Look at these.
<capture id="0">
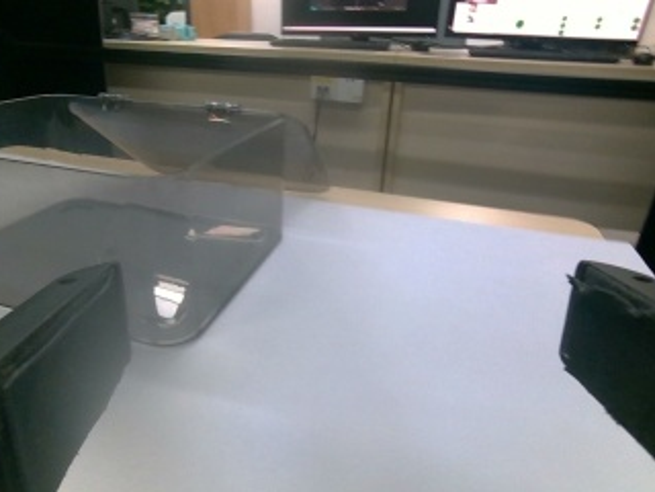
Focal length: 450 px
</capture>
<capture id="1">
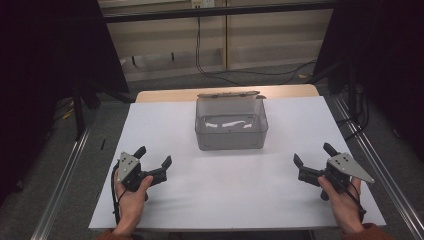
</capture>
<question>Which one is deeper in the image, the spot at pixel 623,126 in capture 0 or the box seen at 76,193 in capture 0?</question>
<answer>The spot at pixel 623,126 in capture 0.</answer>
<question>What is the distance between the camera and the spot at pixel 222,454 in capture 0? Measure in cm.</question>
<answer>About 18.6 centimetres.</answer>
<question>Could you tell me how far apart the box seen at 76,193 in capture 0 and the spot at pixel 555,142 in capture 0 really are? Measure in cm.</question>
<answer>About 145.2 centimetres.</answer>
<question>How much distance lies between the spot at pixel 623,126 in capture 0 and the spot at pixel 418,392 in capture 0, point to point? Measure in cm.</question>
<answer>About 141.2 centimetres.</answer>
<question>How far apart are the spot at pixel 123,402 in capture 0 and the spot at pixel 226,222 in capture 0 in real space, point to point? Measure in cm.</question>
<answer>About 10.9 centimetres.</answer>
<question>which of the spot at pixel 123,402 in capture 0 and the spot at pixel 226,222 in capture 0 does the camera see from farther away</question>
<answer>The spot at pixel 226,222 in capture 0.</answer>
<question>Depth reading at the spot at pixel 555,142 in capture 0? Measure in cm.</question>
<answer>About 137.9 centimetres.</answer>
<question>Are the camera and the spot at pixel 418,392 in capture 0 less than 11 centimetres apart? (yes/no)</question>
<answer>No.</answer>
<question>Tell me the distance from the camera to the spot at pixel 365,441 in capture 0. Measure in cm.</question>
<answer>About 19.7 centimetres.</answer>
